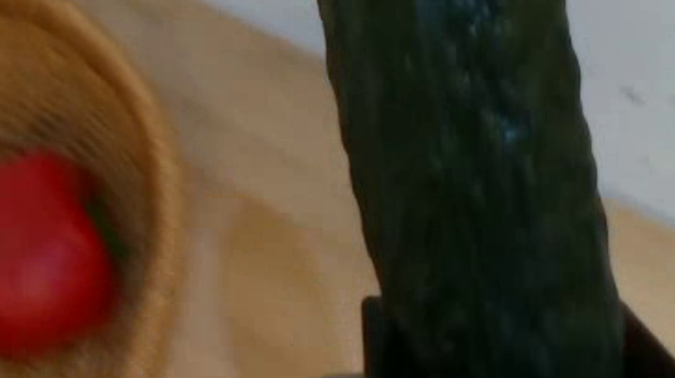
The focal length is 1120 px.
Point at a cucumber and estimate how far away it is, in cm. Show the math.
Position in the image: (451, 62)
Opposite edges: (349, 155), (581, 107)
Size in the image = √((581 − 349)² + (155 − 107)²) = 237 px
Actual size ≈ 3.1 cm
Depth = focal length × actual size ÷ size in the image = 1120 × 3.1 ÷ 237 = 14.6 cm
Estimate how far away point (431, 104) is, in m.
0.139
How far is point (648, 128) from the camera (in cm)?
47.1
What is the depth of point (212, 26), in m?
0.516
